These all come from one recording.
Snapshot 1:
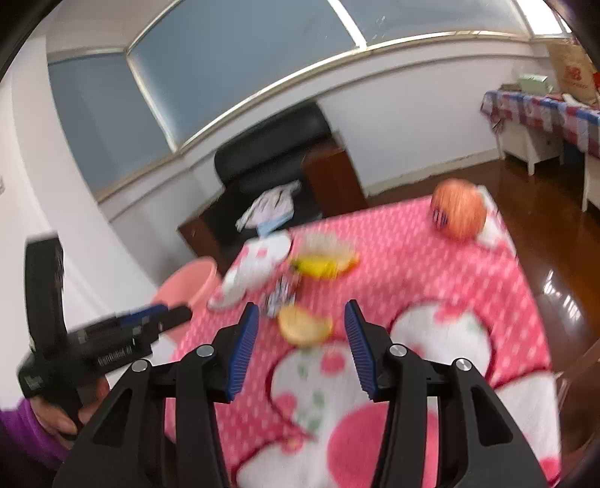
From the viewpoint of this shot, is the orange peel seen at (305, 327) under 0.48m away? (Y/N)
Y

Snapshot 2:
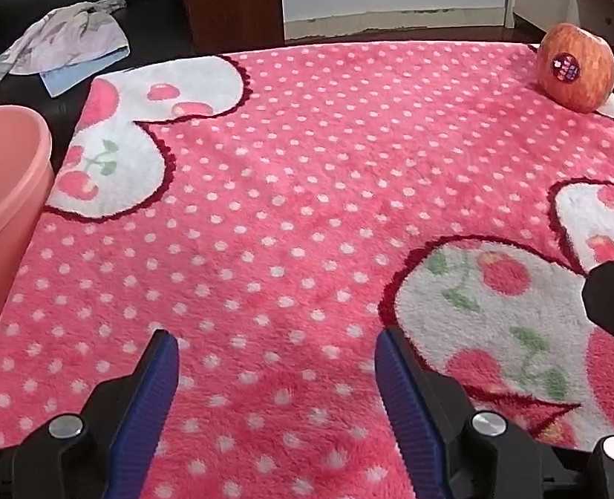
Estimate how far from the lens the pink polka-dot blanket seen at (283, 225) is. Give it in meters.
~0.269m

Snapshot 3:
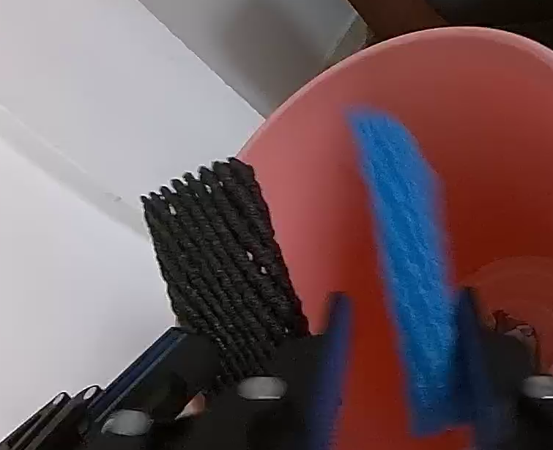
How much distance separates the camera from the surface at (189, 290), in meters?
~0.162m

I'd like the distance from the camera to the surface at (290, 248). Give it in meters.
~0.289m

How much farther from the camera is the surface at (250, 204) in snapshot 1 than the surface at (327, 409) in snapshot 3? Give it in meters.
1.331m

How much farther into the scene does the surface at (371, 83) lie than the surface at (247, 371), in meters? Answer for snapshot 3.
~0.089m

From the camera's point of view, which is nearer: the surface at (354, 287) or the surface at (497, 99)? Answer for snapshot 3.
The surface at (497, 99)

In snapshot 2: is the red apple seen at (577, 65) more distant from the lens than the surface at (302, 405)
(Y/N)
Y

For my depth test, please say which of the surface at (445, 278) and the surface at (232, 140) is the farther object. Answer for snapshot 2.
The surface at (232, 140)

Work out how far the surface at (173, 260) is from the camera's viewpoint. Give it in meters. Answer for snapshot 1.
~1.381m

